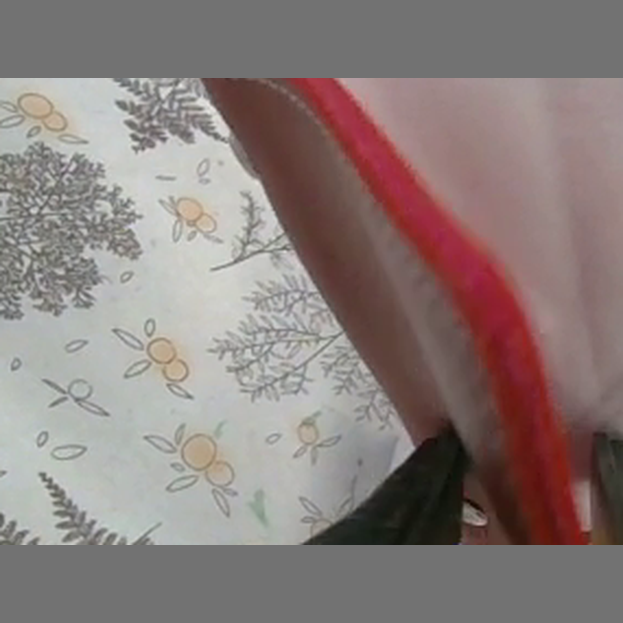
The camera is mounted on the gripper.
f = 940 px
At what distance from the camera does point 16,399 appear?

30.4 cm.

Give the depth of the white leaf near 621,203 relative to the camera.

12.5 cm.

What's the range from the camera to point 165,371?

33.3 cm.

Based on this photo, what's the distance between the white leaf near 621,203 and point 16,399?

22.3 cm.

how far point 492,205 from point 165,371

22.0 cm.

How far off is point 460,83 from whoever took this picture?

12.3 cm.

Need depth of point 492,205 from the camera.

12.7 cm.

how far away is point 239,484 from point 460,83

22.7 cm.

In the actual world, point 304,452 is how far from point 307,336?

4.8 cm.

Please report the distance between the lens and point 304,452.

34.6 cm.

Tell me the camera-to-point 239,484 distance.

32.8 cm.

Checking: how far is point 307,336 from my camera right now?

37.0 cm.

